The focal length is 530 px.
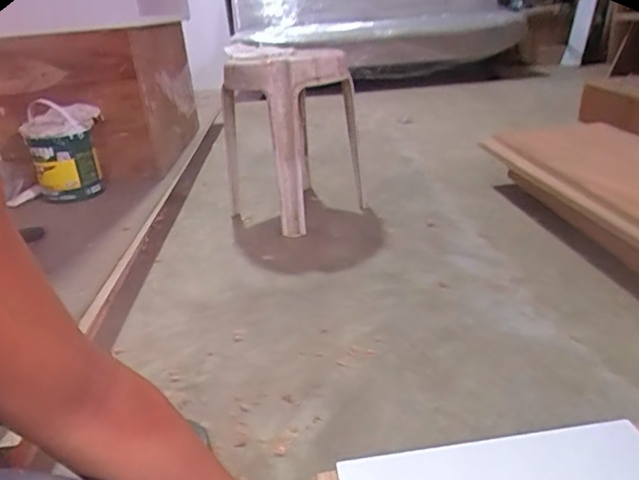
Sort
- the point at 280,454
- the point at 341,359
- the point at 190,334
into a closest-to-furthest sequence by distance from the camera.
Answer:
the point at 280,454, the point at 341,359, the point at 190,334

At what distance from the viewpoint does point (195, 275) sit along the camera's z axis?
49.39 inches

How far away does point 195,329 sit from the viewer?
103.6 centimetres

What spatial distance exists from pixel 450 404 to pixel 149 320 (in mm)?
604

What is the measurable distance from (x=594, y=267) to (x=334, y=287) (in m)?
0.557

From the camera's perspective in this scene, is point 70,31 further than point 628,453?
Yes

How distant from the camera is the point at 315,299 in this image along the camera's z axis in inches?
42.88

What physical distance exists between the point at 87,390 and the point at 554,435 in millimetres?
551

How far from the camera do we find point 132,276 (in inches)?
53.54

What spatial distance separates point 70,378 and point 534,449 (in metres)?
0.533

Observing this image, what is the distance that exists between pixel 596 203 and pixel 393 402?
664 mm

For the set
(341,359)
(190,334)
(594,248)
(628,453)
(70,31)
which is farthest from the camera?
(70,31)

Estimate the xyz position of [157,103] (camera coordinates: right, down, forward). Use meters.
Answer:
(-0.493, -0.416, 1.606)

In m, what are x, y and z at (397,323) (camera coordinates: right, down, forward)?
(0.145, 0.156, 0.982)

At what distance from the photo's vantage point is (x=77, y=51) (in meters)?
1.518

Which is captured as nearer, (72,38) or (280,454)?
(280,454)

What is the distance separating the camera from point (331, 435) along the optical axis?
0.734 metres

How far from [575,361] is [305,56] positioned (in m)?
0.924

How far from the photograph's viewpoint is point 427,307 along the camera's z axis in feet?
3.423

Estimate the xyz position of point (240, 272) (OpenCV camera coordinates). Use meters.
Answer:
(-0.184, 0.077, 1.232)

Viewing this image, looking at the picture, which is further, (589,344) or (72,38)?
(72,38)

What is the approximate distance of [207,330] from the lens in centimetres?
102.6

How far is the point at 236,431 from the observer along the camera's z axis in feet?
2.482
